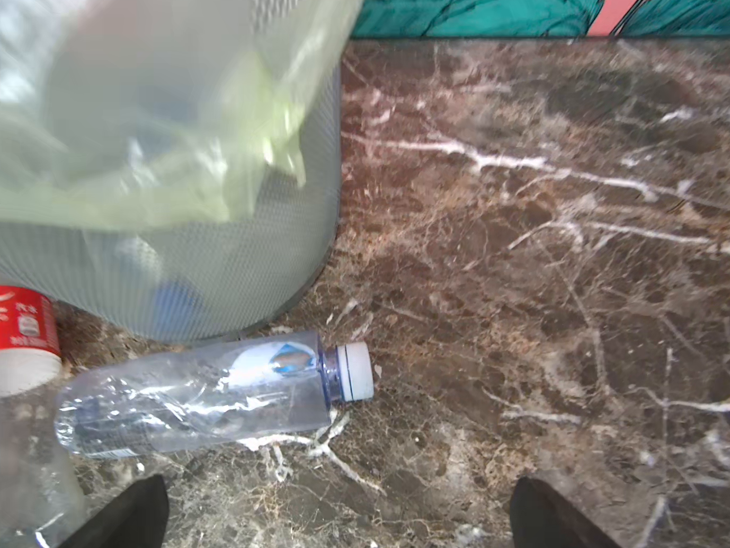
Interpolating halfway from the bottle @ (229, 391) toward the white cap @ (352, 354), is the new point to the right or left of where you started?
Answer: Right
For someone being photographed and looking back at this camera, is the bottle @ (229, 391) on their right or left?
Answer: Right
